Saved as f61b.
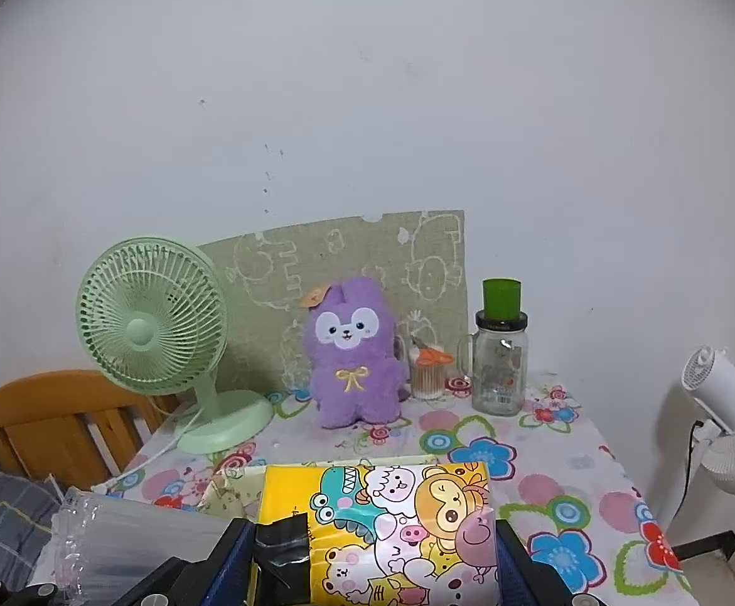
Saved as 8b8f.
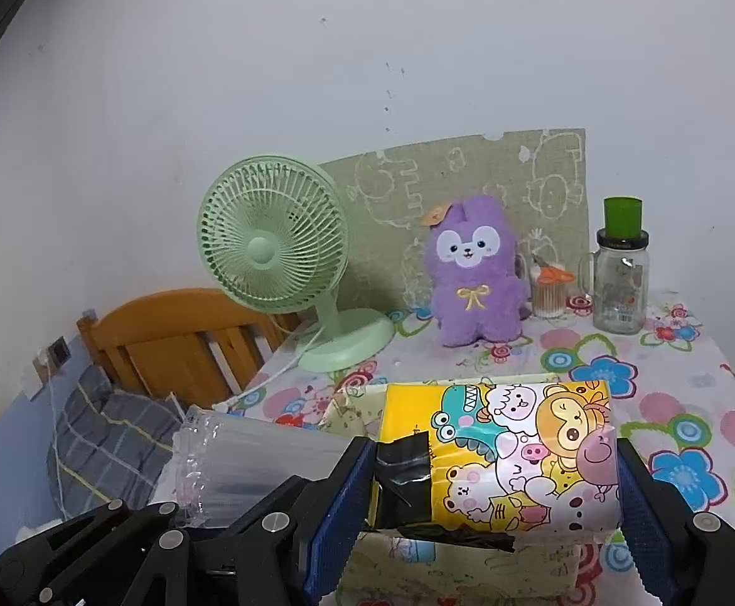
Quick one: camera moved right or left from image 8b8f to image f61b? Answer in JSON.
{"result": "right"}
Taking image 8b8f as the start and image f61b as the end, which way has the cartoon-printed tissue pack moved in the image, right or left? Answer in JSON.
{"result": "left"}
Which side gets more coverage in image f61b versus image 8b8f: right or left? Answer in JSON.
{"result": "right"}
